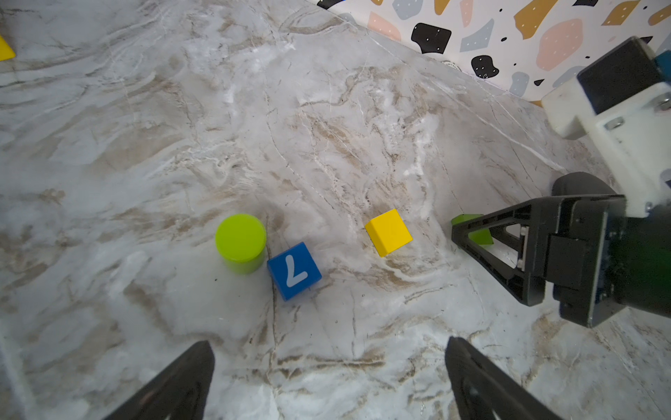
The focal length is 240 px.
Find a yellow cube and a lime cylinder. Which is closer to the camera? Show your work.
Yellow cube: at (388, 232), depth ≈ 20.2 cm
Lime cylinder: at (240, 242), depth ≈ 14.5 cm
Comparison: 14.5 < 20.2
Closer to the camera: lime cylinder
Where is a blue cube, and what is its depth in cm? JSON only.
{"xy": [294, 270], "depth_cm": 17.0}
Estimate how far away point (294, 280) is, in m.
0.167
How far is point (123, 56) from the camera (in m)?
0.211
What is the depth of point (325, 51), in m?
0.285
